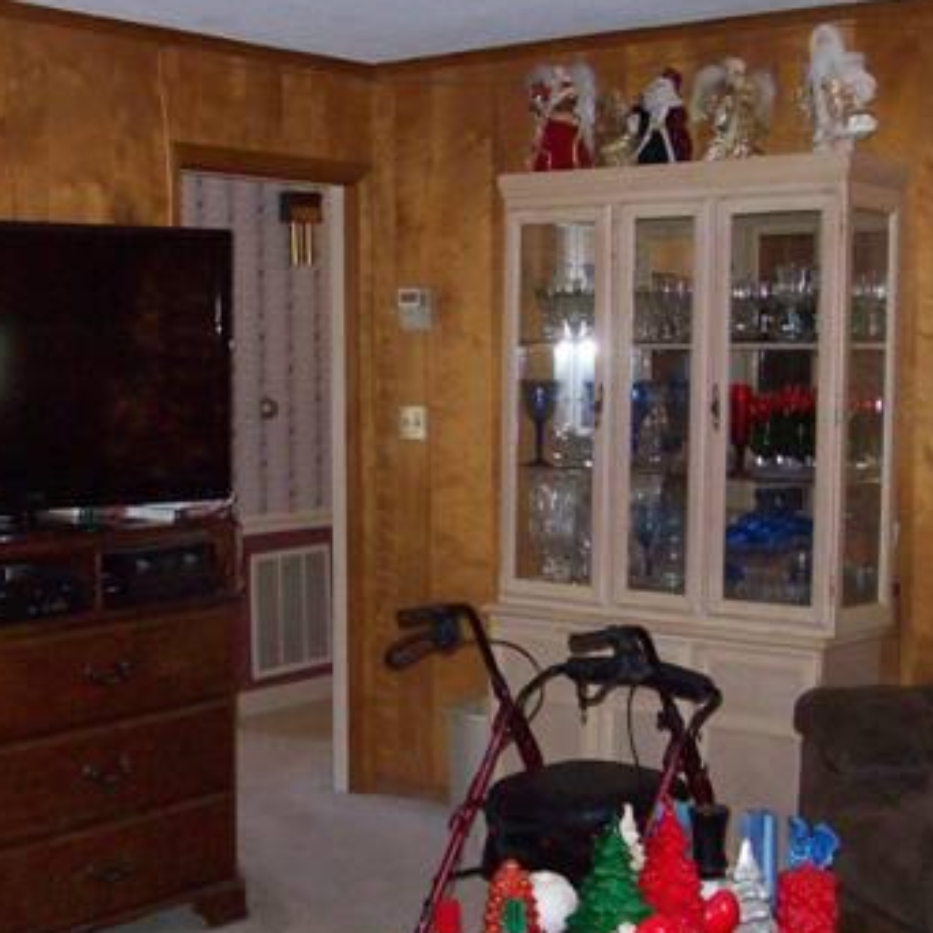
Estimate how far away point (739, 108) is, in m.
4.853
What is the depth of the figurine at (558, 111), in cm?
540.4
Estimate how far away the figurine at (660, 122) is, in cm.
507.3
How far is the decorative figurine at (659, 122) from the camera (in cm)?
507.3
